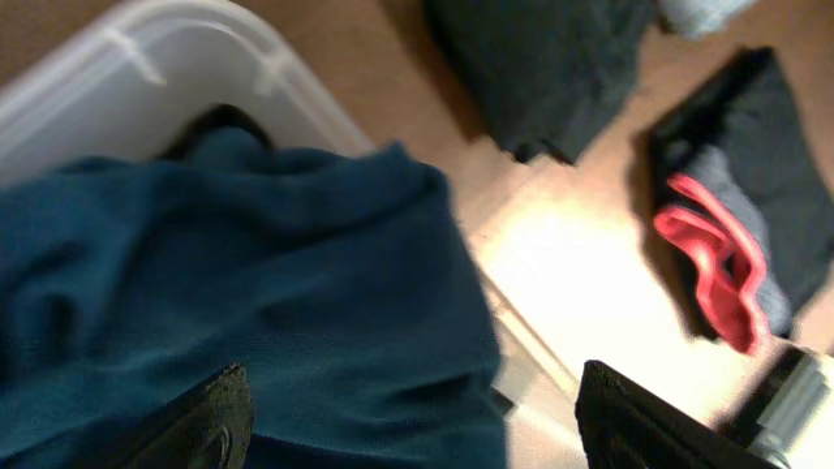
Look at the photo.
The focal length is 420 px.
Q: To get my fingers lined up with the black garment seen at x=540, y=52, which way and how far do I move sideways? Report lengths in inches.
A: right by 3.1 inches
Q: Camera distance of the black garment seen at x=540, y=52? Report lengths in inches.
A: approximately 10.6 inches
